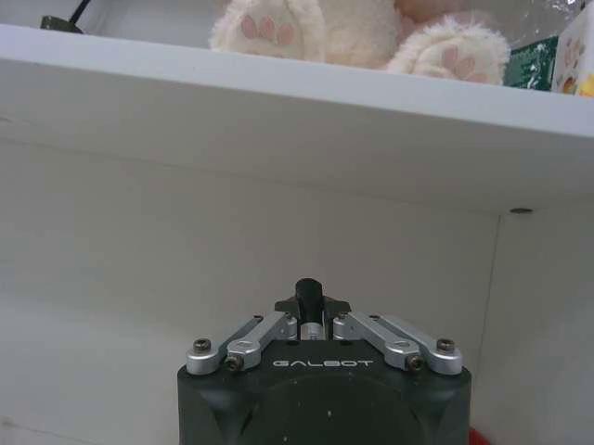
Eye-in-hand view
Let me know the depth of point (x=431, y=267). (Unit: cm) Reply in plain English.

Point (x=431, y=267) has a depth from the camera of 33.2 centimeters.

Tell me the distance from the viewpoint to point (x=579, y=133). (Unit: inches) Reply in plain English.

The distance from the camera to point (x=579, y=133) is 5.8 inches.

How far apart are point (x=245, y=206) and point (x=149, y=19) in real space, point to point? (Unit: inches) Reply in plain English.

Going straight from point (x=245, y=206) to point (x=149, y=19) covers 8.8 inches.

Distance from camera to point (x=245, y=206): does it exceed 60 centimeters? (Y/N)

N

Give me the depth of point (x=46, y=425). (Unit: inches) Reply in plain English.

In camera coordinates, point (x=46, y=425) has a depth of 14.5 inches.

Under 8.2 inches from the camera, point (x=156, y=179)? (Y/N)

N

